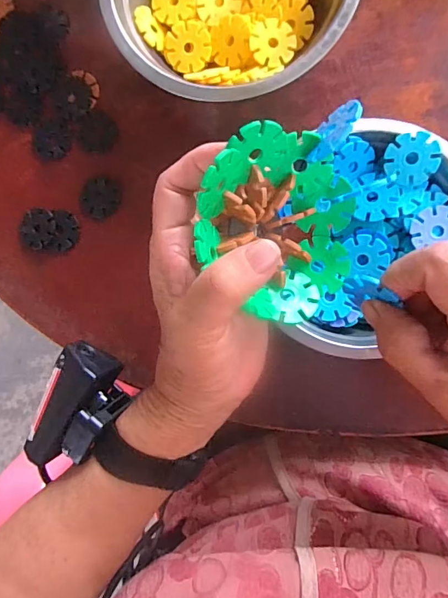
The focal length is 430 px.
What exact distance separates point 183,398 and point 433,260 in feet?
0.424

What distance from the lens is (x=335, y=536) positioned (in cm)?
25.3

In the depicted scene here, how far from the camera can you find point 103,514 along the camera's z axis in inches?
9.11

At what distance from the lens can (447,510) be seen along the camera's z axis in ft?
0.993

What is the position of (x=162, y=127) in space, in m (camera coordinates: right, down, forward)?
(-0.048, -0.128, 0.332)

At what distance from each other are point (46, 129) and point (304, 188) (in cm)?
22.3

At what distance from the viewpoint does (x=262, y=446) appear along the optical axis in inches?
14.19

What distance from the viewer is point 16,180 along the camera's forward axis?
336 mm

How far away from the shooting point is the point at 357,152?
11.13 inches

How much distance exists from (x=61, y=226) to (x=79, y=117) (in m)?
0.085

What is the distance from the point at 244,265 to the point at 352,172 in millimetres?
149

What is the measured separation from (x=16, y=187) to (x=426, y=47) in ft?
1.039

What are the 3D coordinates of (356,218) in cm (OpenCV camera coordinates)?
(8.5, -5.1, 28.7)

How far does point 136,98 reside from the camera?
33.3 cm

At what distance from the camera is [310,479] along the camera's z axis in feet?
1.045

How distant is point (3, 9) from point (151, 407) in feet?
1.090

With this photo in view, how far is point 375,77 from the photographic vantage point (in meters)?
0.320

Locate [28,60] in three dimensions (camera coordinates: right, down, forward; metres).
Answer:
(-0.153, -0.184, 0.336)
